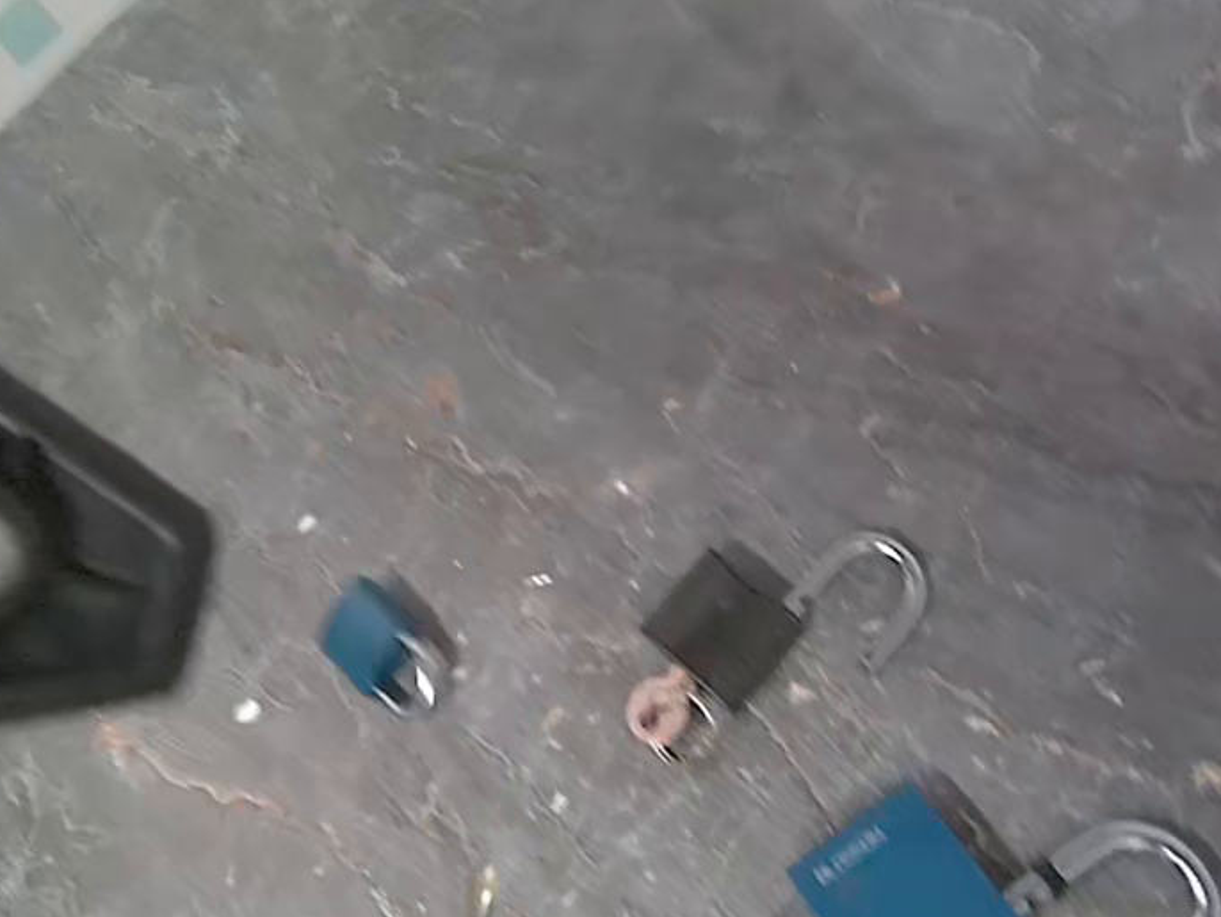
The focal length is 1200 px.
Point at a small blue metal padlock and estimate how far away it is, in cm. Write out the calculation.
Position in the image: (385, 647)
Edges: (339, 599), (440, 699)
Span in the image = √((440 - 339)² + (699 - 599)²) = 142 px
Actual span ≈ 4.5 cm
Distance from the camera = focal length · actual span / span in the image = 1200 · 4.5 / 142 = 38.0 cm
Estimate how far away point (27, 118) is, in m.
0.57
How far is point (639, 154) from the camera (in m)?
0.40
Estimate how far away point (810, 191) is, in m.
0.37
